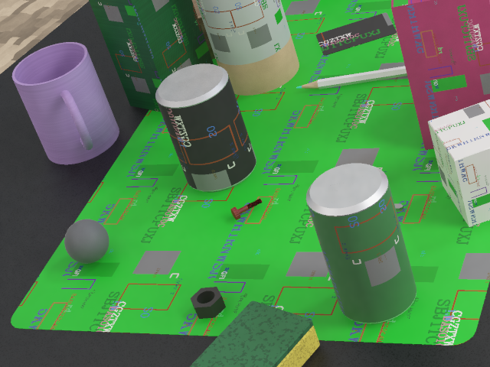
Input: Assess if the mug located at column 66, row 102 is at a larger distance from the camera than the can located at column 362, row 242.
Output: Yes
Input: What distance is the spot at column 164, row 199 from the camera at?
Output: Approx. 1255 millimetres
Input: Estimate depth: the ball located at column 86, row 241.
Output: Approx. 1173 millimetres
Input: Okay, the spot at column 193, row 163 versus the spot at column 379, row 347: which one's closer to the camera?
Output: The spot at column 379, row 347
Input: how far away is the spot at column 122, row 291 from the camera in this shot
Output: Approx. 1151 millimetres
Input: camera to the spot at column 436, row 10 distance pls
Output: Approx. 1106 millimetres
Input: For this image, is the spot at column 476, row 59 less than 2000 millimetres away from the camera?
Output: Yes
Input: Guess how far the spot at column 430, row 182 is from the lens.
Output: Approx. 1154 millimetres
